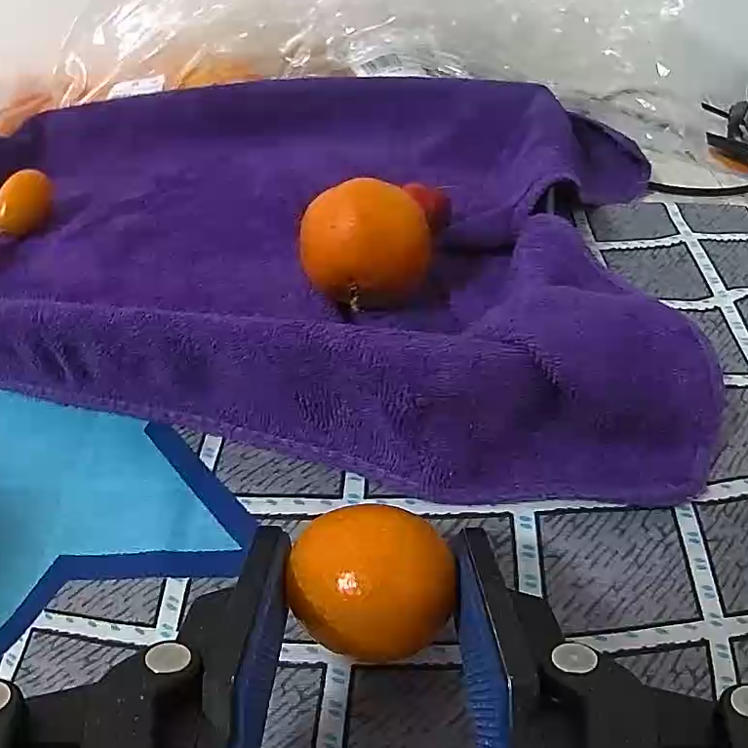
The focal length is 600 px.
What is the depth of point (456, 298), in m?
0.192
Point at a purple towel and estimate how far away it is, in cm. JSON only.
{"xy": [530, 376], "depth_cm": 13.2}
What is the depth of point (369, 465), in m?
0.153
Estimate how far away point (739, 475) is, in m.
0.140
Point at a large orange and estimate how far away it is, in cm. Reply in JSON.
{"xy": [367, 249], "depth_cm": 17.4}
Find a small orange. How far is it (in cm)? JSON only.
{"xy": [372, 574], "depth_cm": 9.7}
